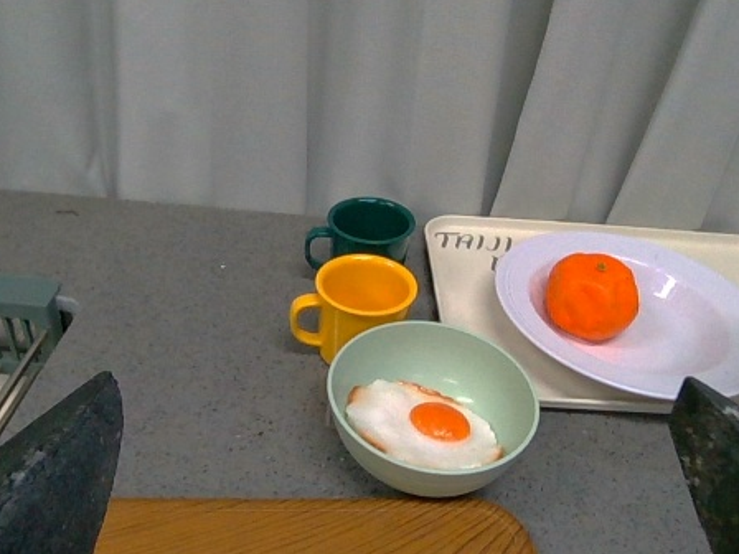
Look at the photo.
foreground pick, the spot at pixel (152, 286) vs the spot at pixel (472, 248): spot at pixel (152, 286)
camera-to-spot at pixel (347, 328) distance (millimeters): 481
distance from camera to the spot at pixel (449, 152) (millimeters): 671
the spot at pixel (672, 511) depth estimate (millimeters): 433
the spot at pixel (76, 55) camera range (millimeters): 632
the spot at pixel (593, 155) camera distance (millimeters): 683
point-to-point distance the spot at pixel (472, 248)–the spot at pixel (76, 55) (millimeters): 441
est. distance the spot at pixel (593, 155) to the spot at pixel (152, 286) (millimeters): 454
